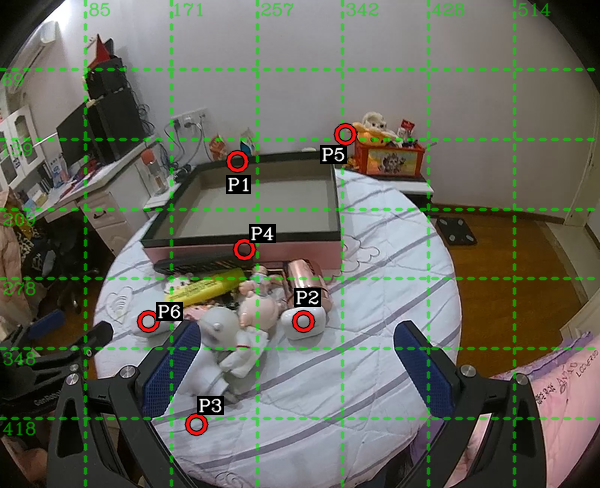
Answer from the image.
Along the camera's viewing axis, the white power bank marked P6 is 218 mm out.
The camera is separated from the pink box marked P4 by 273 mm.
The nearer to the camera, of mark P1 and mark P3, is mark P3.
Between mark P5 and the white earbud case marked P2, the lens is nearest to the white earbud case marked P2.
